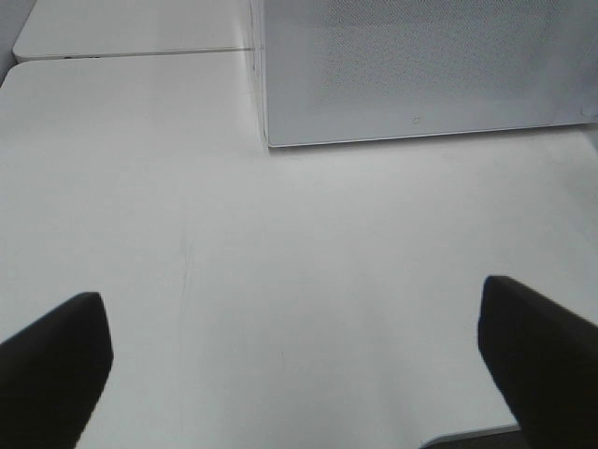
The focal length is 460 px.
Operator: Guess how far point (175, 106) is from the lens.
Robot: 23.9 in.
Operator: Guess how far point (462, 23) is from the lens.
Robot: 17.8 in.
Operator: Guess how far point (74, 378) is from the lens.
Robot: 4.0 in.
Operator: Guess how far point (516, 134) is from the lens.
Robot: 22.8 in.
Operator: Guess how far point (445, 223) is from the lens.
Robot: 18.9 in.
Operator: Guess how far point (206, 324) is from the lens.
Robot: 15.7 in.
